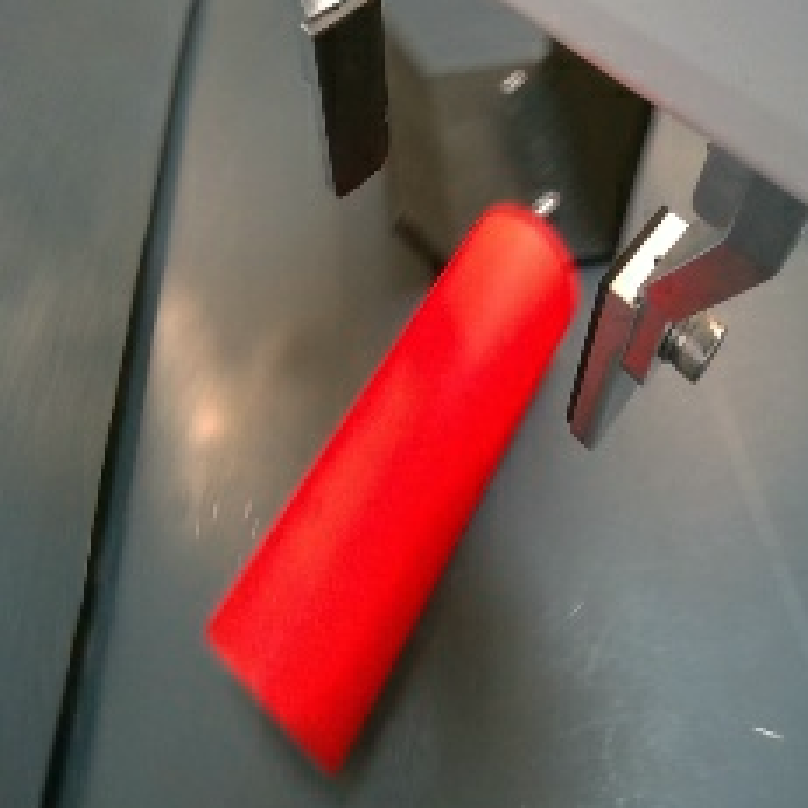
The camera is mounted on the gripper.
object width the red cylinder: 4.7 centimeters.
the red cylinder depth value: 14.8 centimeters.
